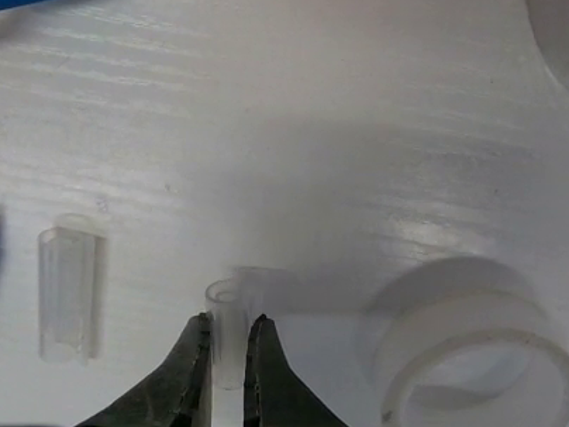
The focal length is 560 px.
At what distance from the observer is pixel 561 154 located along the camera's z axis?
0.137 meters

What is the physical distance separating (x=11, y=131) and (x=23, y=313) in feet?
0.182

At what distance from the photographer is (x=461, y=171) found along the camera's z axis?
13.9cm

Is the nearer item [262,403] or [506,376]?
[262,403]

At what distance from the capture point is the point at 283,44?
127 mm

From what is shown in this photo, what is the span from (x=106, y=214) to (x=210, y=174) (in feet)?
0.101

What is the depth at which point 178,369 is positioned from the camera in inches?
3.96

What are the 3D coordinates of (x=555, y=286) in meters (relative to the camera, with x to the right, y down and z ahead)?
(0.073, 0.020, 0.152)

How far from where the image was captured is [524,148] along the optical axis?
5.37 inches

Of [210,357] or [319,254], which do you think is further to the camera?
[319,254]

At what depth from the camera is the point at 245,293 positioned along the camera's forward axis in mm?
154

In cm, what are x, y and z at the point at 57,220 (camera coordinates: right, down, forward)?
(-6.1, 0.2, 14.6)

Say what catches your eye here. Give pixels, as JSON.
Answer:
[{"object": "small clear cap", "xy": [227, 303]}, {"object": "clear tape roll", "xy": [482, 348]}]

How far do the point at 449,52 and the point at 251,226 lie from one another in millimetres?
62

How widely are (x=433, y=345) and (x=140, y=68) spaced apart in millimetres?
103

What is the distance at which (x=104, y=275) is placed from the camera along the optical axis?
0.500 feet

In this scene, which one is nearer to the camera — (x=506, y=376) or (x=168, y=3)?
(x=168, y=3)

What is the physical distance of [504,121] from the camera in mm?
134
